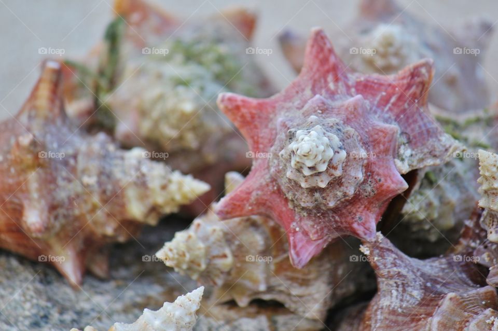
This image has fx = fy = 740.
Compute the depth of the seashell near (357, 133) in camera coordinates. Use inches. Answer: That's 15 in.
